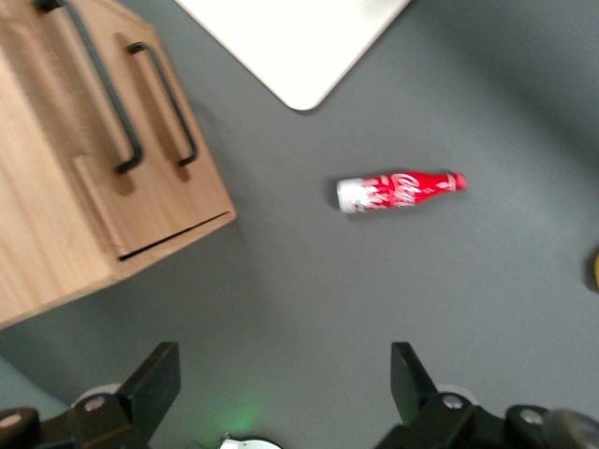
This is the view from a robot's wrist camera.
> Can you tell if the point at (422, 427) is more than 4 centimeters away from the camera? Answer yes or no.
Yes.
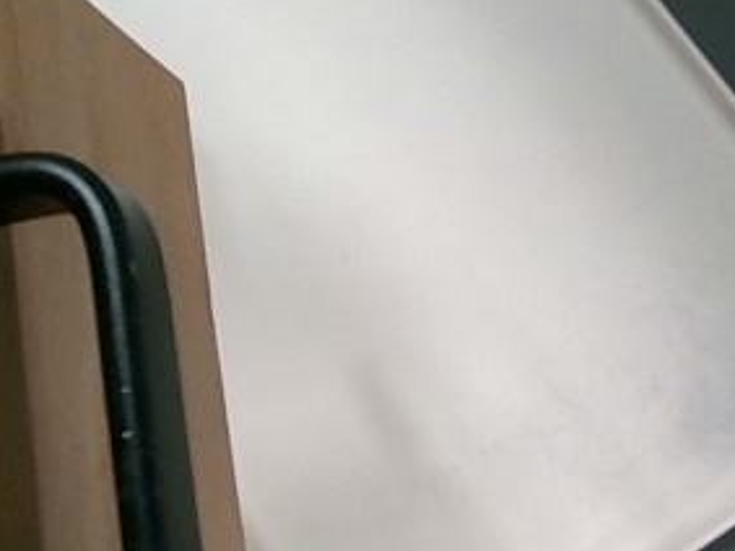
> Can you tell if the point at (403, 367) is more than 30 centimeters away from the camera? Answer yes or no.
Yes.
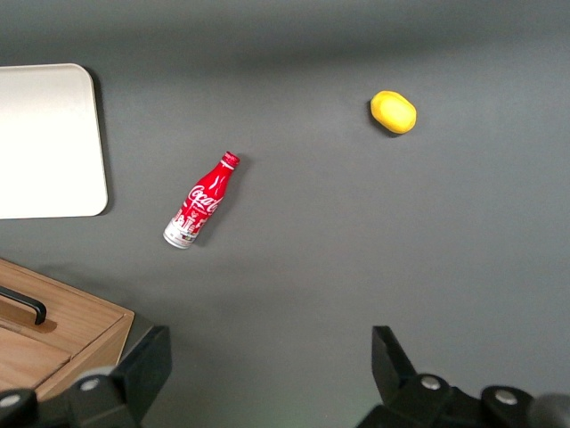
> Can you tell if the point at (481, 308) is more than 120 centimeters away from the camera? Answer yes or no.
No.
